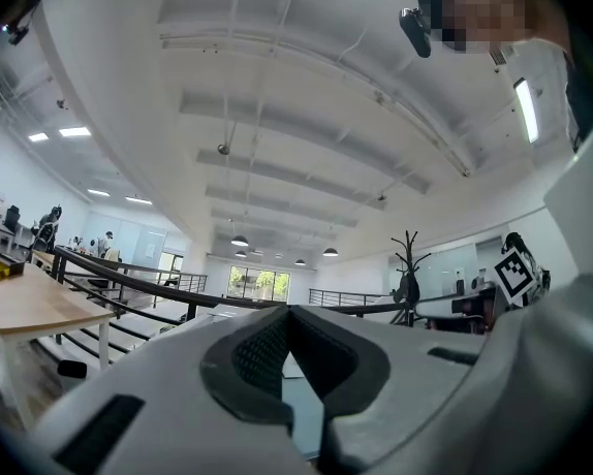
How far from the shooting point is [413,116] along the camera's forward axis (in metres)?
1.62

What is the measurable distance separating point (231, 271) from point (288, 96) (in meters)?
5.98

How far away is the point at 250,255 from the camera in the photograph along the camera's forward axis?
6.44 meters

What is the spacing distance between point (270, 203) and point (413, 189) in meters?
4.29

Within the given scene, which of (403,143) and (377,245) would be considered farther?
(377,245)

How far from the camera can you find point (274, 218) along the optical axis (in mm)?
5950

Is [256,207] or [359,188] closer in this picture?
[359,188]

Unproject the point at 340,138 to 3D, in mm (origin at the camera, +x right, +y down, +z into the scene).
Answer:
(841, -1830, 2559)

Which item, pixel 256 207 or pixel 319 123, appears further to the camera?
pixel 256 207

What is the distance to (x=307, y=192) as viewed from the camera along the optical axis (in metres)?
4.55

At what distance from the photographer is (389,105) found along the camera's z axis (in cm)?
163.8

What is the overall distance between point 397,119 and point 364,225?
14.212 feet

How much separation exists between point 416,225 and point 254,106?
202.04 inches

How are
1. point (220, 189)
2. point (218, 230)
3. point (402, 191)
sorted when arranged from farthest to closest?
point (218, 230) > point (220, 189) > point (402, 191)

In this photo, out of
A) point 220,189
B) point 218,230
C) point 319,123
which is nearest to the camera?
point 319,123

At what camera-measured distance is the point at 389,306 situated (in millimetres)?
1487

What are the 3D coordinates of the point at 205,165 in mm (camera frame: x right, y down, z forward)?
(-2364, -1860, 3425)

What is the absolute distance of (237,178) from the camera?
3.98 metres

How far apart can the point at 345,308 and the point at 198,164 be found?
14.265 ft

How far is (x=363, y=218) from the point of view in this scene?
19.090 feet

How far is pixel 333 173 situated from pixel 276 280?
4731 mm

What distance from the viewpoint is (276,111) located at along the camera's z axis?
6.987ft

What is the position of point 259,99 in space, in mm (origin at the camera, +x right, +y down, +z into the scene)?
(-542, -2134, 1867)
